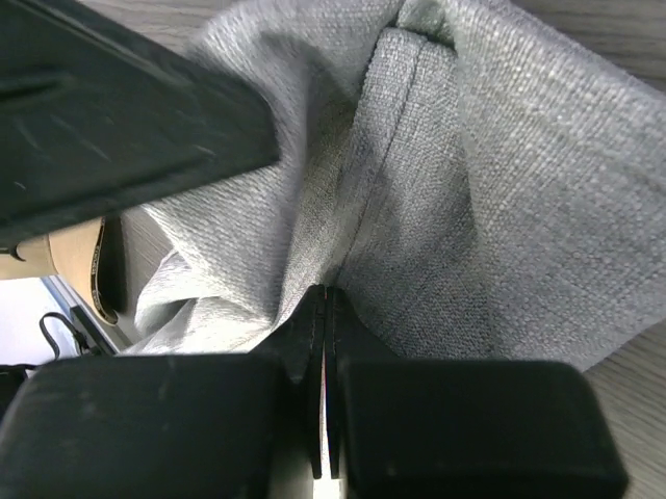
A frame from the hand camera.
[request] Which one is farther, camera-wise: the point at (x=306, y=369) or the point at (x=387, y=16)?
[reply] The point at (x=387, y=16).
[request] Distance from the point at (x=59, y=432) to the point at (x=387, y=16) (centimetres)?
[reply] About 10.7 centimetres.
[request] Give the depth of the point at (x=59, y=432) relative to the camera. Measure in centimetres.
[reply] About 3.1 centimetres.
